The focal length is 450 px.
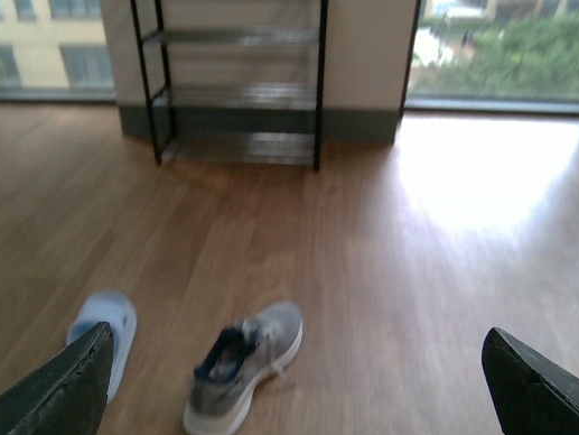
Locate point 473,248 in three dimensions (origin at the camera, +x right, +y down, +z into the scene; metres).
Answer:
(0.384, 0.066, 0.955)

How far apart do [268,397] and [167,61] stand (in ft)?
3.48

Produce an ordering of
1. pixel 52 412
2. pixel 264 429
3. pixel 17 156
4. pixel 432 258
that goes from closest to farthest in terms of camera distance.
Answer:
1. pixel 52 412
2. pixel 264 429
3. pixel 432 258
4. pixel 17 156

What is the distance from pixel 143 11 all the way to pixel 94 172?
482 mm

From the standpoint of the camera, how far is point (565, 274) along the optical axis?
0.91 meters

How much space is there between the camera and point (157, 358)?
0.70m

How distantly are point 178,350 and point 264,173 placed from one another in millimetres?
561

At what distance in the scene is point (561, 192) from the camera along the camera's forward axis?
1138 mm

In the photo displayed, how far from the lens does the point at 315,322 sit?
0.77 metres

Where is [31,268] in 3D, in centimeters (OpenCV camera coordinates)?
(-52.8, 10.4, 87.5)

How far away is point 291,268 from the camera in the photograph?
2.906ft

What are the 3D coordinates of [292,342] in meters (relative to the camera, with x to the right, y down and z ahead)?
(0.005, 0.190, 0.671)

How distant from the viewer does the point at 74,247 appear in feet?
3.06

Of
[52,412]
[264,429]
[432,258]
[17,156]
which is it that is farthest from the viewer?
[17,156]

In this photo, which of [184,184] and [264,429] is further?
[184,184]

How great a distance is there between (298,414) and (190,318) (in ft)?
0.86

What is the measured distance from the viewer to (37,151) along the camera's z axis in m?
1.22

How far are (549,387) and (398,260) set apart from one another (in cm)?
85.1

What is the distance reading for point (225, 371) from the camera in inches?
22.29

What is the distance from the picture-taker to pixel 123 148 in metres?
1.25

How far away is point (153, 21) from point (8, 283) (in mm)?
827

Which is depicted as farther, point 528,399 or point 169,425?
point 169,425
